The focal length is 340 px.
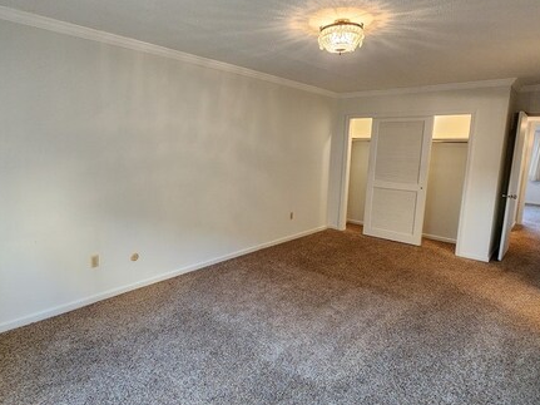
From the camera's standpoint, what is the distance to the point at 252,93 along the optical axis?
417 cm

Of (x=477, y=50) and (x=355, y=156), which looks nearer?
(x=477, y=50)

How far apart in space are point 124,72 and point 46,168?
106 cm

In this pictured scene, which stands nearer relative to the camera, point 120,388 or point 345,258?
point 120,388

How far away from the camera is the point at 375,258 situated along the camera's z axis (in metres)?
4.49

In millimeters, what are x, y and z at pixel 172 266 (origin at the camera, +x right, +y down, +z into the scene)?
(-1053, 683, 3630)

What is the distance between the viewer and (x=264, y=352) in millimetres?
2393

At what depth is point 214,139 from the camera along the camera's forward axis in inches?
150

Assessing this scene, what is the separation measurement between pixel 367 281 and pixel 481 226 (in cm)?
195

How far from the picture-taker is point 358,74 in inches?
161

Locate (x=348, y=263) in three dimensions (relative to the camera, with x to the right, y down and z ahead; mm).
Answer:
(962, 755, 4265)

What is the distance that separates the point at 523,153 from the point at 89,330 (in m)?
5.43

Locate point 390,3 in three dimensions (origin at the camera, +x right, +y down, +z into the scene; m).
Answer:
(0.73, -1.22, 2.12)

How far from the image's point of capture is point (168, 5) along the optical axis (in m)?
2.22

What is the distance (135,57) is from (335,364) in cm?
297

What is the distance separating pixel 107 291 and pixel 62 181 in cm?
109

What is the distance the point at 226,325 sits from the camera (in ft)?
8.96

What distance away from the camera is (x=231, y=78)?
3.90 m

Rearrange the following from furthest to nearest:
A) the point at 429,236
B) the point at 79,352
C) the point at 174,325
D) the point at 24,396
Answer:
the point at 429,236
the point at 174,325
the point at 79,352
the point at 24,396

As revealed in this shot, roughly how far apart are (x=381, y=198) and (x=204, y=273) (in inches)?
122

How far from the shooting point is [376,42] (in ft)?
9.40

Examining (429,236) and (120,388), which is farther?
(429,236)

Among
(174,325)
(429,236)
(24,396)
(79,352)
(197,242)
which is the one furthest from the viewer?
(429,236)
